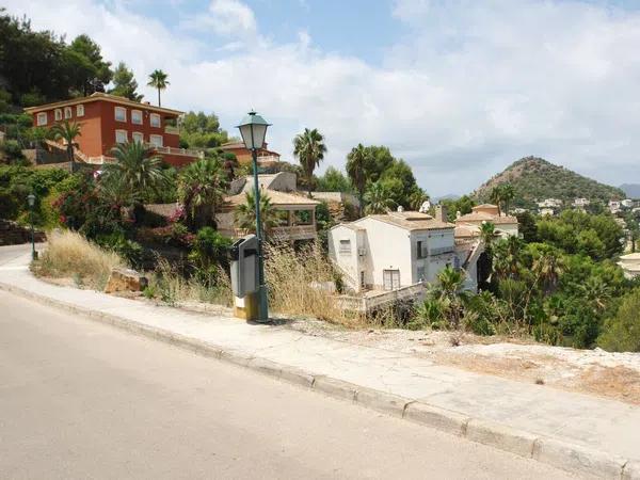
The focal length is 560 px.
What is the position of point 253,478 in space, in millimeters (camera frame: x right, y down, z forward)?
(-465, 1662, 3926)

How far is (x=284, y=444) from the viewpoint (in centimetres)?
452

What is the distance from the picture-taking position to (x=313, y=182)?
67250 millimetres

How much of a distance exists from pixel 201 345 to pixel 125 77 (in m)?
79.4

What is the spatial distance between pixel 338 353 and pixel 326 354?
150 mm

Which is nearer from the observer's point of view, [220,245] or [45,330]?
[45,330]

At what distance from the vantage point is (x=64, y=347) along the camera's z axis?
8.45 m

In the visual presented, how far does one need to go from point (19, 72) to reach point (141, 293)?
66.0m

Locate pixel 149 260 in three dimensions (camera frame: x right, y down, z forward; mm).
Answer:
(-9817, 1200, 32500)

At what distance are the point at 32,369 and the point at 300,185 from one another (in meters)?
57.4

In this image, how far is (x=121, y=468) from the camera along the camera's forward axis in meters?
4.13

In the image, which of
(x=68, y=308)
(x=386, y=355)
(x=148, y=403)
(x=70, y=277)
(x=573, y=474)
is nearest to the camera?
(x=573, y=474)

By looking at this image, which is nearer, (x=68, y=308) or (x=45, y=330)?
(x=45, y=330)

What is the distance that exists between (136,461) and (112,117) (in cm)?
5121

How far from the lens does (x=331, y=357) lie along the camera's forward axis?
684 cm

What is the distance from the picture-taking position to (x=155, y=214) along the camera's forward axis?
38688 mm

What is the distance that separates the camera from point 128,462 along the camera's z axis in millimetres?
4234

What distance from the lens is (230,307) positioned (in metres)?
11.3

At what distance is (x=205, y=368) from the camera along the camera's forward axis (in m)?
7.00

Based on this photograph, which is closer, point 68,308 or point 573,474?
point 573,474

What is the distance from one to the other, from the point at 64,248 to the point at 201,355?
1382cm

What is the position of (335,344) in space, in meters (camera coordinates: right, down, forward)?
(0.21, 1.40, 7.58)

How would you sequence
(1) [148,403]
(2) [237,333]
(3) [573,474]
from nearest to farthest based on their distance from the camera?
(3) [573,474] → (1) [148,403] → (2) [237,333]
